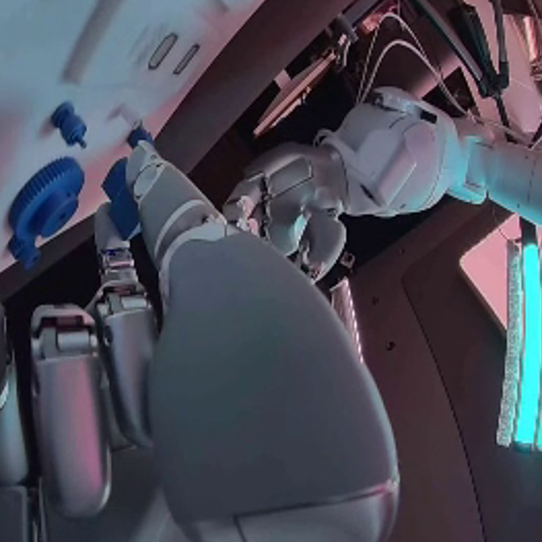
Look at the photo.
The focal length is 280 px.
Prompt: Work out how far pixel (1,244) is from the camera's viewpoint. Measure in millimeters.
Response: The distance between the lens and pixel (1,244) is 133 millimeters.

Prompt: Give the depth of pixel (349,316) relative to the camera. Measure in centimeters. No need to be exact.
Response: The depth of pixel (349,316) is 271 centimeters.

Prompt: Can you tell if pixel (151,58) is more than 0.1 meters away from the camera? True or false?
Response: true

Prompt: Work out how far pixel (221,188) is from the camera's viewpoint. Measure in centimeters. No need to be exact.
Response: Pixel (221,188) appears at a camera distance of 160 centimeters.

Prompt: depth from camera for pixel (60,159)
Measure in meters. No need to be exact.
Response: Measured from the camera, pixel (60,159) is 0.14 meters away.

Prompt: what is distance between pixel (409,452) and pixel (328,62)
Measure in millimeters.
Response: Taking depth into account, pixel (409,452) and pixel (328,62) are 1796 millimeters apart.

